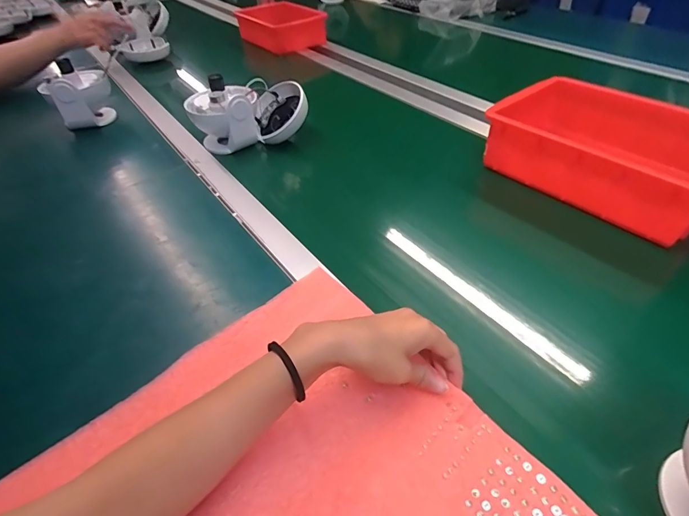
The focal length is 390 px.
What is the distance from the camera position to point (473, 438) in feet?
1.019

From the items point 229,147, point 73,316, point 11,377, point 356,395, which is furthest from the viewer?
point 229,147

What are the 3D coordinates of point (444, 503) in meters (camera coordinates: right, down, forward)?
(0.072, 0.176, 0.281)

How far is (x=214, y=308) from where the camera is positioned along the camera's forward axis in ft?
1.429

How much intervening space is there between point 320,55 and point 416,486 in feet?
3.450

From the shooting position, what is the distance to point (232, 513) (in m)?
0.282

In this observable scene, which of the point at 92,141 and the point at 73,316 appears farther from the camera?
the point at 92,141

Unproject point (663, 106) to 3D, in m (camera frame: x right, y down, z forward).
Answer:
(0.455, -0.217, 0.556)

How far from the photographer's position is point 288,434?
1.046 feet

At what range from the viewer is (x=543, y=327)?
71.2cm

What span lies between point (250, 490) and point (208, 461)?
49mm

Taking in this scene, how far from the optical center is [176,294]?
454 millimetres

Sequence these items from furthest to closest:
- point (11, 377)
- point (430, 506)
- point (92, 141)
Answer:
point (92, 141) > point (11, 377) > point (430, 506)

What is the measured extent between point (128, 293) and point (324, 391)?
0.269 metres

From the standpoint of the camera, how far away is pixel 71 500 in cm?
23.5

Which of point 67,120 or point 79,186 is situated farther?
point 67,120

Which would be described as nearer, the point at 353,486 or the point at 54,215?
the point at 353,486

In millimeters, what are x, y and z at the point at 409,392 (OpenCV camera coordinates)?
(57, 117, 341)

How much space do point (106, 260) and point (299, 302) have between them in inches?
10.61

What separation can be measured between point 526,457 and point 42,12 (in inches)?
78.75

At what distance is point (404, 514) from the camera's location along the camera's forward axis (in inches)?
10.89

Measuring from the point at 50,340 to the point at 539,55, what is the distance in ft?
5.205

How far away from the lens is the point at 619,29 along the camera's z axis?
6.090ft
